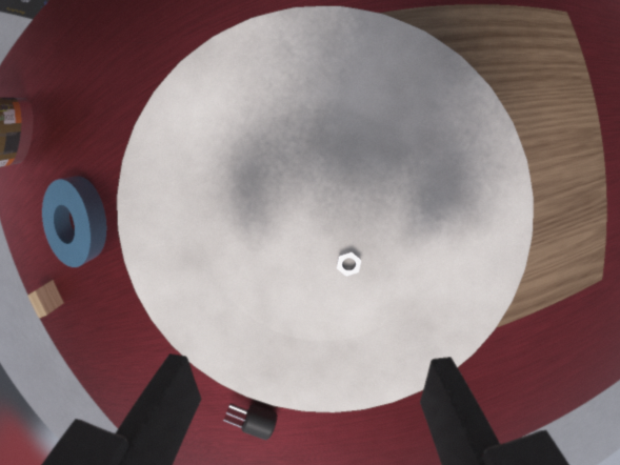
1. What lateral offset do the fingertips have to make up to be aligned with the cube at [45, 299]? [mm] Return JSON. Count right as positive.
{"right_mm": -274}
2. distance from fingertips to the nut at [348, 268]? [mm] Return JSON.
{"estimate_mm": 94}
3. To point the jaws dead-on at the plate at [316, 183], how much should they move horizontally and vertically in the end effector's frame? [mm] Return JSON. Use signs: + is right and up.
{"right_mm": 1, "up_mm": 54}
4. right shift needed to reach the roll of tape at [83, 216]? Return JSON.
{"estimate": false}
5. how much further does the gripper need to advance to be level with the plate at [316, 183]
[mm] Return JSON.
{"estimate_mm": 95}
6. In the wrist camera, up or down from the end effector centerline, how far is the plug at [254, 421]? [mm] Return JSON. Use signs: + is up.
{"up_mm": -130}
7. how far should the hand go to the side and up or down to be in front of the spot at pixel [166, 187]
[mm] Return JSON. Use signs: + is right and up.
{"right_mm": -90, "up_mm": 57}
